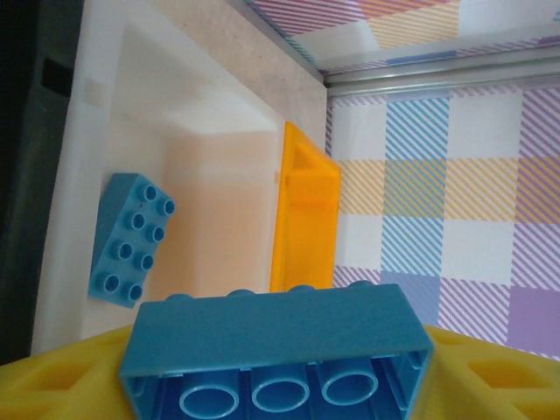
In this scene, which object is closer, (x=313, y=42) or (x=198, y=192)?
(x=198, y=192)

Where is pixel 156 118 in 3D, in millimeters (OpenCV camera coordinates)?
(-65, -51, 187)

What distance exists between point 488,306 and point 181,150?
0.483m

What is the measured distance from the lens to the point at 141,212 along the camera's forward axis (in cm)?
17.7

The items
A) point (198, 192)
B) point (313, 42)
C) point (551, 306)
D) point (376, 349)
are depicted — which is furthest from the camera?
point (551, 306)

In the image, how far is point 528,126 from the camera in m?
0.454

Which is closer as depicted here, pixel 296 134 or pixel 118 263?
pixel 118 263

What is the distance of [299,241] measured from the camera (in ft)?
0.961

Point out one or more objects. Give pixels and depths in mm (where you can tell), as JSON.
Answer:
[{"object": "white container", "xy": [219, 114]}, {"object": "blue lego", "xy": [276, 340], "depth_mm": 71}]

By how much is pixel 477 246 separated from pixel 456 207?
0.061 m

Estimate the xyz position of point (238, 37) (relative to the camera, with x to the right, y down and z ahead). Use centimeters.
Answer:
(-3.1, -14.9, 29.2)

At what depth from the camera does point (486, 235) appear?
1.574ft

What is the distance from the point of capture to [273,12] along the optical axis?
34.2 cm

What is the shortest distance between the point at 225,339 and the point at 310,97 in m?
0.417

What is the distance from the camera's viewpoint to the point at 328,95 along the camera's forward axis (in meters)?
0.550

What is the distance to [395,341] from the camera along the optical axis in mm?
71

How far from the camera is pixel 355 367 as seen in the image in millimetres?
72

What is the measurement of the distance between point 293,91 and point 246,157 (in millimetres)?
241
